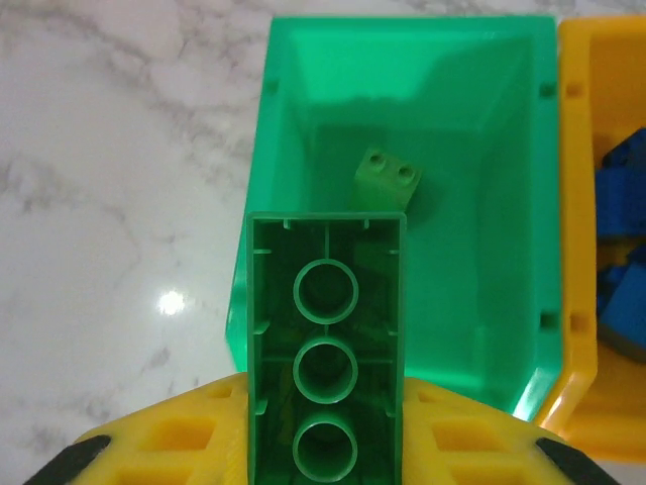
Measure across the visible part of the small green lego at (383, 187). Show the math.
Physical size: about 3.1 cm
Endpoints: (355, 175), (410, 199)
Size in the image = sqrt((410 - 355)^2 + (199 - 175)^2) = 60 px
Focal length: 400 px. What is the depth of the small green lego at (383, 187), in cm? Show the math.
Distance from the camera = focal length * physical size / size in the image = 400 * 3.1 / 60 = 20.7 cm
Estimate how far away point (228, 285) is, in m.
0.235
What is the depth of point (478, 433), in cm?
7.1
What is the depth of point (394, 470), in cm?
7.5
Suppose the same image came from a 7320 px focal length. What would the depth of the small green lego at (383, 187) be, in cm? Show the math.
Distance from the camera = focal length * physical size / size in the image = 7320 * 3.1 / 60 = 378.2 cm
